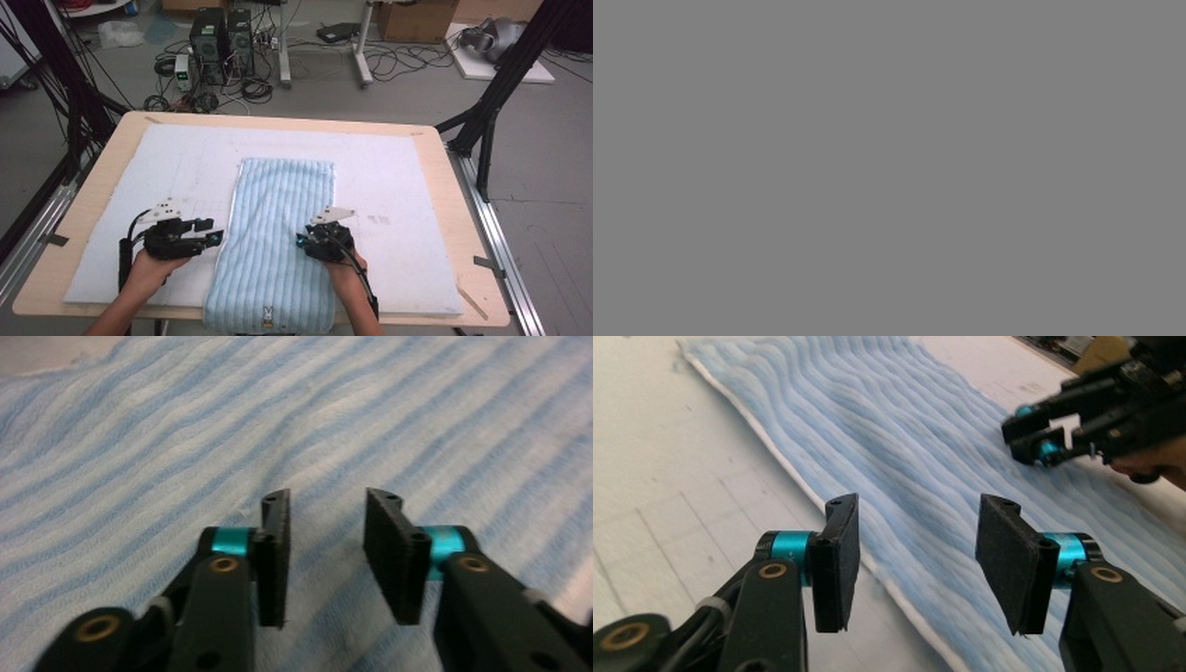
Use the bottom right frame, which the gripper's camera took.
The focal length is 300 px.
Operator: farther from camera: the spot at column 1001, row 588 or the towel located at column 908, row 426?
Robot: the towel located at column 908, row 426
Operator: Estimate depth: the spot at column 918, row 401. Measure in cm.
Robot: 29.2cm
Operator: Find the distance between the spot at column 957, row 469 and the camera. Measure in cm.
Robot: 23.8cm
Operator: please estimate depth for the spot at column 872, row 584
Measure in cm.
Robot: 15.6cm
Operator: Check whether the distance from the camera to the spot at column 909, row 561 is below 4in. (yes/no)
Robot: no
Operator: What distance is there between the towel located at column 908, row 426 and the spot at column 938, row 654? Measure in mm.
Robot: 180mm
